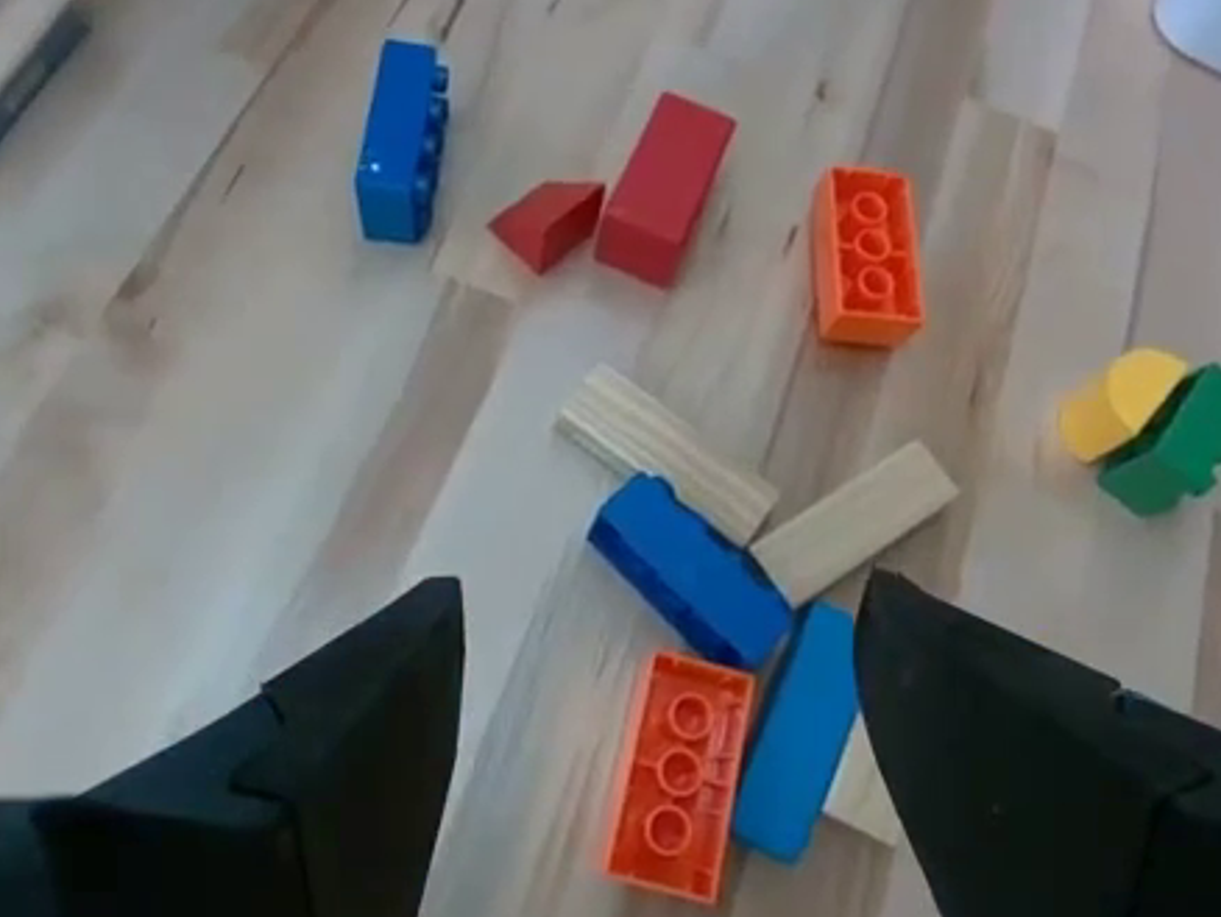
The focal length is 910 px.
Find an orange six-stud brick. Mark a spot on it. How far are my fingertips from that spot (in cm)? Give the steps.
Where the fingertips would meet: at (655, 624), depth ≈ 11.0 cm
Orange six-stud brick: at (868, 255), depth ≈ 33.8 cm
Ahead = object depth - fingertip depth = 33.8 - 11.0 = 22.8 cm
Right of the fingertips ≈ 10.1 cm
Down from the fingertips ≈ -9.8 cm
Total distance = √(ahead² + right² + down²) = √(22.8² + 10.1² + (-9.8)²) = 26.8 cm
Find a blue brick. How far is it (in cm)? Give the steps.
Pixel: (402, 135)
Edges: (387, 241), (418, 39)
Size in the image = √((418 - 387)² + (241 - 39)²) = 204 px
Real size ≈ 7.3 cm
Distance from the camera = focal length · real size / size in the image = 910 · 7.3 / 204 = 32.6 cm
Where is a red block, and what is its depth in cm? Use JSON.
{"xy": [667, 185], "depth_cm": 31.8}
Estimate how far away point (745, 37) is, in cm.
38.6
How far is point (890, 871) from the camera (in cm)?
27.5
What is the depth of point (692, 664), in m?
0.268
